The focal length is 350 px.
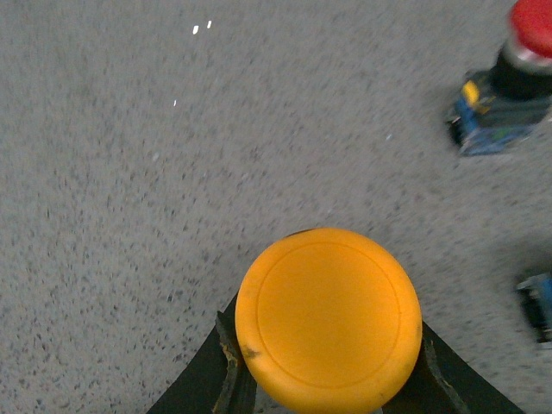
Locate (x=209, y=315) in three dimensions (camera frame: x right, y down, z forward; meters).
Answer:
(-0.032, 0.049, 0.164)

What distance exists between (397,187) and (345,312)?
0.14 m

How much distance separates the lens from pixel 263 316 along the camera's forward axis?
0.229ft

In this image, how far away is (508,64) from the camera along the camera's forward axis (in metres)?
0.15

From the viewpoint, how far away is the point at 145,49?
10.10 inches

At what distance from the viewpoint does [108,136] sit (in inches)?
8.61

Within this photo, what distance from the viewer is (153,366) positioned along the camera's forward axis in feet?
0.51

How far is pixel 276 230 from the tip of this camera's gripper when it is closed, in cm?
8.2

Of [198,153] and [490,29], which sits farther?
[490,29]

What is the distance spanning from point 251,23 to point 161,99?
9.6 centimetres

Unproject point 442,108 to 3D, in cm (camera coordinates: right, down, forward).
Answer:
(10.4, -6.5, 21.4)

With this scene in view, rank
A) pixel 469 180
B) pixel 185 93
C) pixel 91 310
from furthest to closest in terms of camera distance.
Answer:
pixel 185 93, pixel 469 180, pixel 91 310

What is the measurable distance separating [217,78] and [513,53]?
17.1 centimetres

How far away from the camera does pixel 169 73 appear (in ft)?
0.80

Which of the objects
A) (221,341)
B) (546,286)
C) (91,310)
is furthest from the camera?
(91,310)

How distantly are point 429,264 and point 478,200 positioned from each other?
0.157ft

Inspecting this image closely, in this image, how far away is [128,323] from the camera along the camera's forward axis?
0.16 metres

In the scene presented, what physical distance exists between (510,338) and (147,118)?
233 mm

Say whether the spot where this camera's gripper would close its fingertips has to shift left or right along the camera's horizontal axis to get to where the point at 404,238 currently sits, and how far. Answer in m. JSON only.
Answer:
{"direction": "right", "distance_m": 0.057}

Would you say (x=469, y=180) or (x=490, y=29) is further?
(x=490, y=29)

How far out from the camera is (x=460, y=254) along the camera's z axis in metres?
0.17

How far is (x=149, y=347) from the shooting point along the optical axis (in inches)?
6.23

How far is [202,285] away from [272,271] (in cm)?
10.5

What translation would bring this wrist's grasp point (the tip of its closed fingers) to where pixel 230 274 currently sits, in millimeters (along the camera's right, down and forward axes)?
(-31, 10, 71)

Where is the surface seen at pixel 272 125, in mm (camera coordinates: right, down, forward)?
(-2, -54, 215)

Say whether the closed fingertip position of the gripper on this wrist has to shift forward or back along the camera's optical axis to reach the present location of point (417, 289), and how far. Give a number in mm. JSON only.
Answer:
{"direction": "forward", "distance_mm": 62}

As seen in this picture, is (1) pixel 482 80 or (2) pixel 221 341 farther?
(1) pixel 482 80
